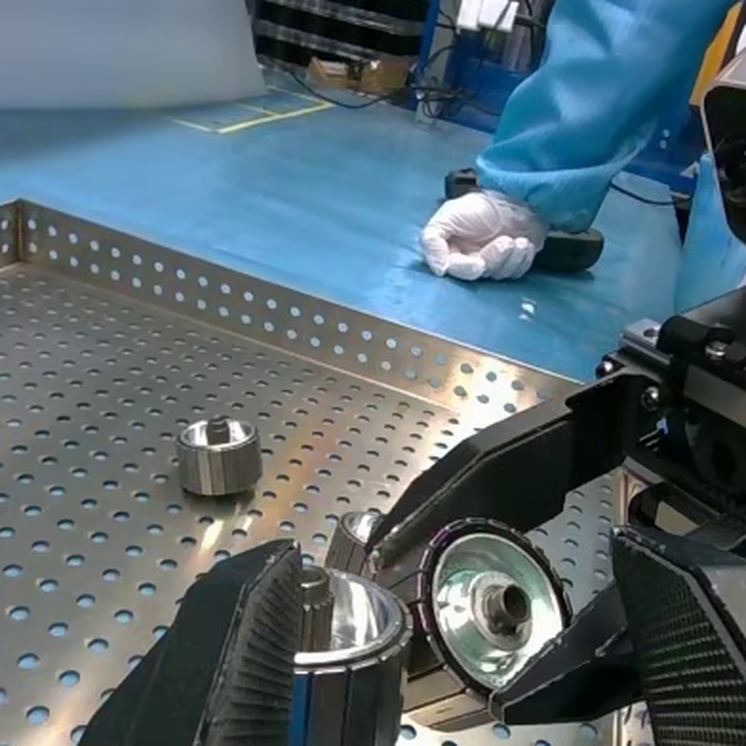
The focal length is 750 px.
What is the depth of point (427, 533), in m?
0.154
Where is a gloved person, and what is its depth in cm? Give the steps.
Position in the image: (486, 236)
Opposite edges: (514, 92), (630, 159)
Apparent size = √((630 − 514)² + (159 − 92)²) = 134 px
Physical size ≈ 11.5 cm
Distance from the camera = focal length × physical size ÷ apparent size = 750 × 11.5 ÷ 134 = 64.4 cm
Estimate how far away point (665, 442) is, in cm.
17.9
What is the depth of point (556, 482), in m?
0.176
